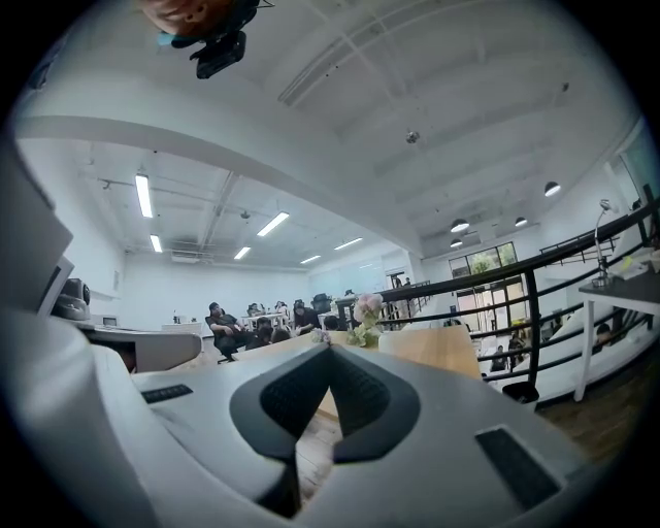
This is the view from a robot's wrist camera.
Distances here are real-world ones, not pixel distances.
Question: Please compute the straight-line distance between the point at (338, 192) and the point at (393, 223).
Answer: About 212.6 cm, straight-line.

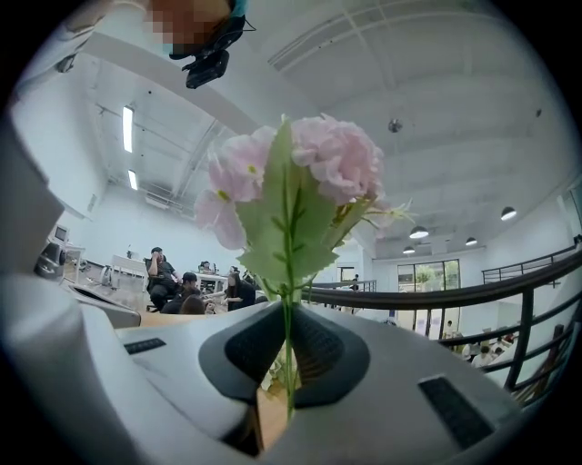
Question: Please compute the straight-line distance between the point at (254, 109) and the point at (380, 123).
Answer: About 231.0 cm, straight-line.

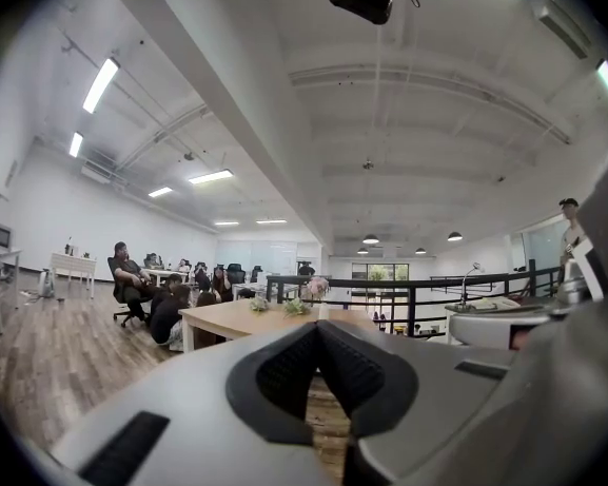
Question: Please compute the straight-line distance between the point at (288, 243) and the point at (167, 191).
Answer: About 425.9 cm, straight-line.

